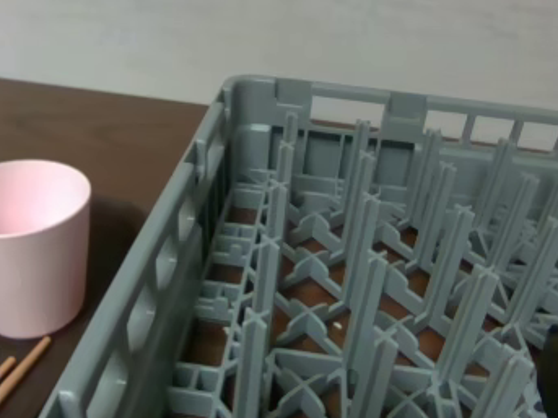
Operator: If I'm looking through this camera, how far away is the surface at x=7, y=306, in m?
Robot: 0.285 metres.
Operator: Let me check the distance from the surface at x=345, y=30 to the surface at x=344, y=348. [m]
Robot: 0.380 metres.
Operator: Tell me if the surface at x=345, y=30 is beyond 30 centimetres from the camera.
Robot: Yes.
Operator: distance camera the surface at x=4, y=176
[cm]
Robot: 30.5 centimetres.
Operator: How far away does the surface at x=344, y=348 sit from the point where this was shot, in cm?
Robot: 30.0 centimetres.
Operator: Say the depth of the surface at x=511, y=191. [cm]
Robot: 43.4 centimetres.
